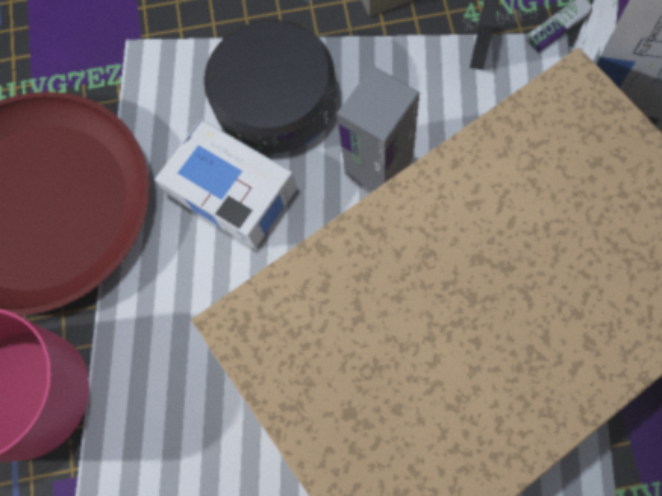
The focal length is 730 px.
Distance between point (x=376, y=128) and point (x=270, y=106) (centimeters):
10 cm
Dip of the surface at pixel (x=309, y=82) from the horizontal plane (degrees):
0 degrees
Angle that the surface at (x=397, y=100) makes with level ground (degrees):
0 degrees
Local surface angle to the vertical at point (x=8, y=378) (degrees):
90 degrees
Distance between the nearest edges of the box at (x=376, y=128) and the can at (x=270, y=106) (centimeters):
3 cm
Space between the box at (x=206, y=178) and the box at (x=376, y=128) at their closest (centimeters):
3 cm
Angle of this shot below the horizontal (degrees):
73 degrees
